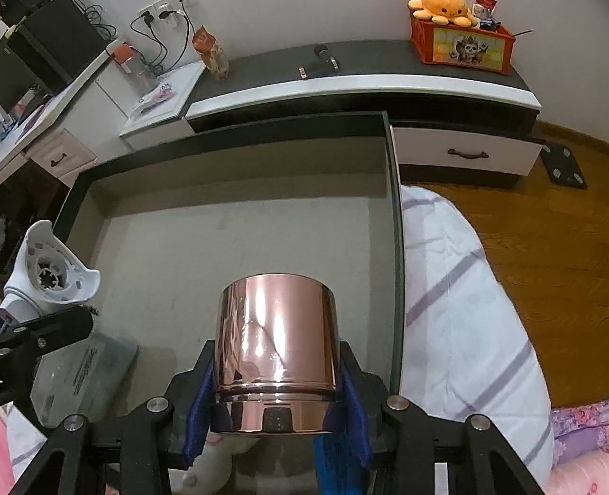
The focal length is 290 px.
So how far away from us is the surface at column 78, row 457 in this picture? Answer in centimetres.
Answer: 3.9
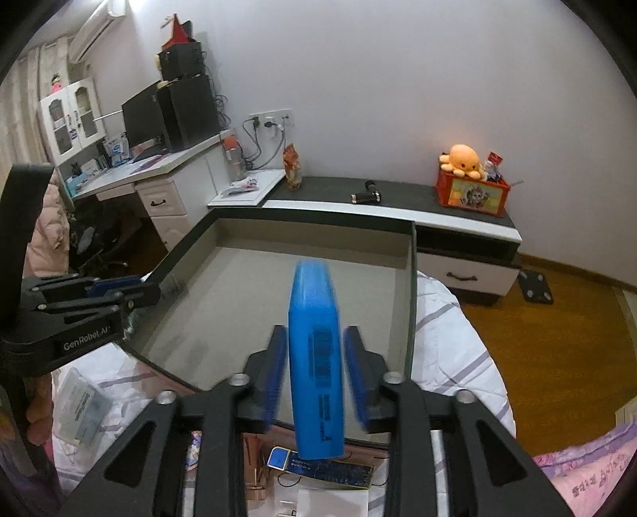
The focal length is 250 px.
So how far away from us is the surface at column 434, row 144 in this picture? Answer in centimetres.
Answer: 95.4
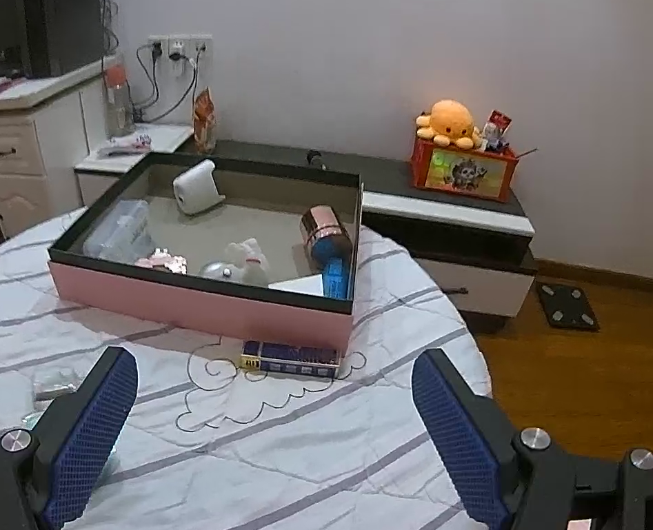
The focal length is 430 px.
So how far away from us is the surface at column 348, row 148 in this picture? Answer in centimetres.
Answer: 147.9
